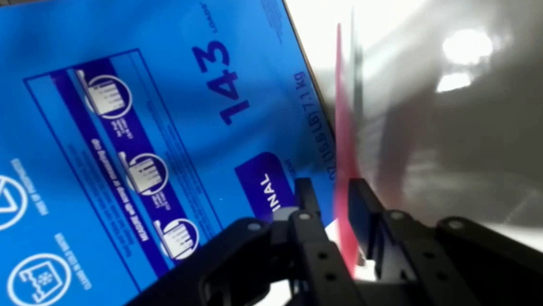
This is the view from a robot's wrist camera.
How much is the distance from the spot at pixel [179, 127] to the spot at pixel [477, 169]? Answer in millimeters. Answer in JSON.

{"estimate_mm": 147}

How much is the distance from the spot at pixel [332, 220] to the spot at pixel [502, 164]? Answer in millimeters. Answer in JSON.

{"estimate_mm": 95}

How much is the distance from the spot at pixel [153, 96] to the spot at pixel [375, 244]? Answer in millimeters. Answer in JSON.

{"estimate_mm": 111}

